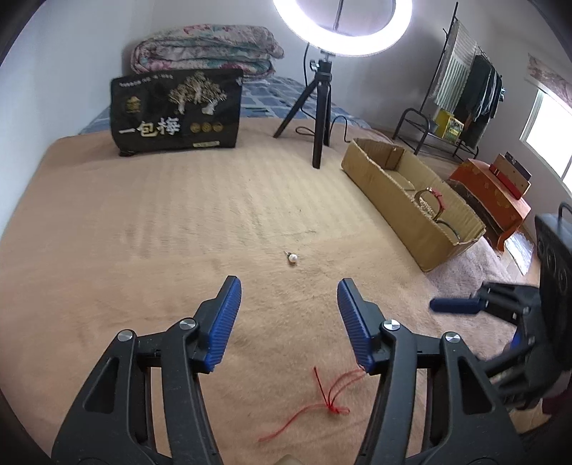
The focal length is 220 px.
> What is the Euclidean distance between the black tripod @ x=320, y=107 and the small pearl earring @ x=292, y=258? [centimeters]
about 28.1 centimeters
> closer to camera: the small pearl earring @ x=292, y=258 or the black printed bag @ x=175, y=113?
the small pearl earring
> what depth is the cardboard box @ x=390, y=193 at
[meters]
about 0.287 meters
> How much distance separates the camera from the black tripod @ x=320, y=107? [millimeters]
about 352 millimeters
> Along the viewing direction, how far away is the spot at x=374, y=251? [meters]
about 0.262 meters
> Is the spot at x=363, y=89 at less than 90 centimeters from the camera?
no
